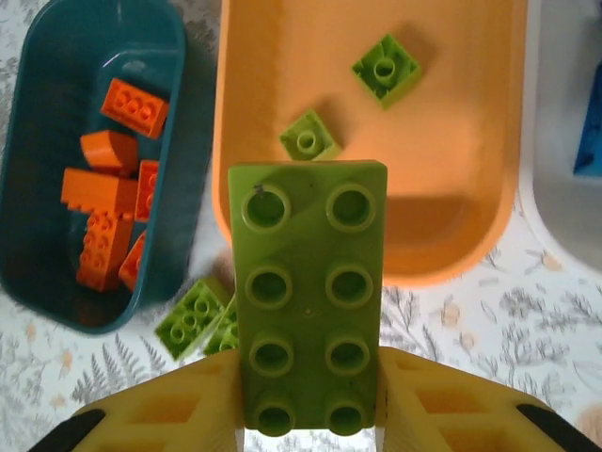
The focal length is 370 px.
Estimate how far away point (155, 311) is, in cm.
32.0
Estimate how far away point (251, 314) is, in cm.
8.0
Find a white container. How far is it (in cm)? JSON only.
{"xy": [564, 202], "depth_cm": 21.1}
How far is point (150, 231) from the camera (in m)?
0.240
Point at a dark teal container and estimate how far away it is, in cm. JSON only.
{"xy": [38, 188], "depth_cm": 31.6}
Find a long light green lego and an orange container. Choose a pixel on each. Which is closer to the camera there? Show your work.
Long light green lego: pixel (308, 297), depth ≈ 7.9 cm
Orange container: pixel (461, 188), depth ≈ 23.1 cm
Compare the depths: 7.9 < 23.1
Closer to the camera: long light green lego
